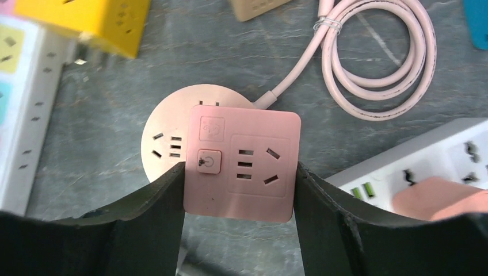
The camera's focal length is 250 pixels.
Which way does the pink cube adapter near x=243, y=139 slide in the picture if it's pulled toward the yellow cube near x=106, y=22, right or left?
left
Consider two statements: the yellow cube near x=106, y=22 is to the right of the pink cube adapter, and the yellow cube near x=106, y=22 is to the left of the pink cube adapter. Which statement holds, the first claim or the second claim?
the second claim
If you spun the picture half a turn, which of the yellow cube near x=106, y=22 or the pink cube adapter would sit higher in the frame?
the pink cube adapter
